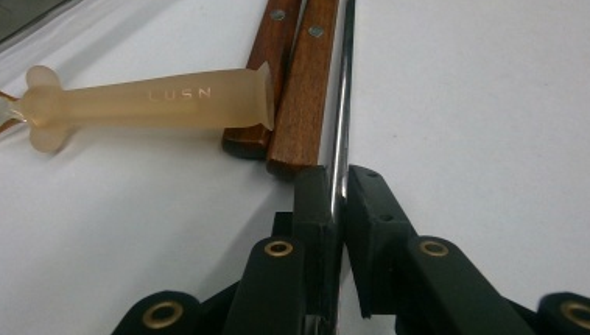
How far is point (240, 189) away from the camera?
0.12 metres

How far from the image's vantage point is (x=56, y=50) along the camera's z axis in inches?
5.45

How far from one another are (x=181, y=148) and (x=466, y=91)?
0.12 meters

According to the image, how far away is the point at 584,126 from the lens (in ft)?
0.45

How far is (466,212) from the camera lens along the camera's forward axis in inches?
4.61

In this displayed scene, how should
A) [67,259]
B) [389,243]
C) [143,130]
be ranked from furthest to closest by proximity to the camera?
[143,130]
[67,259]
[389,243]

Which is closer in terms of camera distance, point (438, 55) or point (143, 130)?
point (143, 130)

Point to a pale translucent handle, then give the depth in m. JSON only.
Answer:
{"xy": [145, 103], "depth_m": 0.104}

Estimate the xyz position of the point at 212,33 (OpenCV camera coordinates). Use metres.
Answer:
(-0.035, -0.058, 0.147)

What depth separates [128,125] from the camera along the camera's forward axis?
110 millimetres

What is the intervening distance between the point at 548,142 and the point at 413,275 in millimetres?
110

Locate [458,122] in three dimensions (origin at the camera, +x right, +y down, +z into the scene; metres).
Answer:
(0.066, -0.018, 0.134)

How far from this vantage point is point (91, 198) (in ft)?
0.37

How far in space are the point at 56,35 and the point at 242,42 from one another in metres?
0.07

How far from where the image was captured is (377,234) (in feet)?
0.24

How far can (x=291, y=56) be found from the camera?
0.430 ft

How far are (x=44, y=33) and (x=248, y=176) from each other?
4.21 inches

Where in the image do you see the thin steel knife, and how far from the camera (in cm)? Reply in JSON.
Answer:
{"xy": [338, 103], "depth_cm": 13.2}
